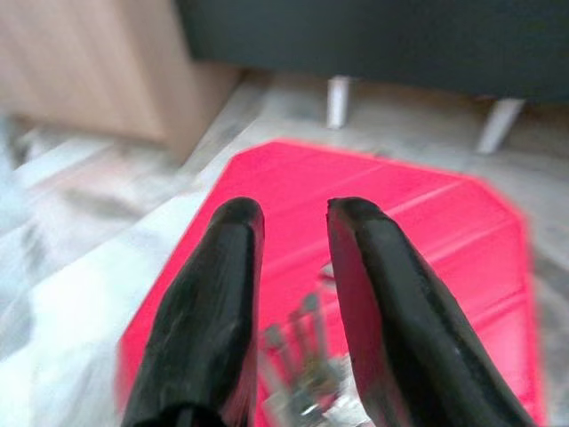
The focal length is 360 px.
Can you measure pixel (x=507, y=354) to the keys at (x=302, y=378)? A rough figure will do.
Best guess: 12 cm.
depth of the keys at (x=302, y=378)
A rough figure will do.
I'd estimate 20 cm.
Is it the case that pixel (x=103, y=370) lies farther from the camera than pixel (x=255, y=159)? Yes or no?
yes
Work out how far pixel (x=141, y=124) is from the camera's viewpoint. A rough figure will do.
Close to 85 cm.
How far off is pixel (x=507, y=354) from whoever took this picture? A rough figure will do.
It's about 21 cm away.
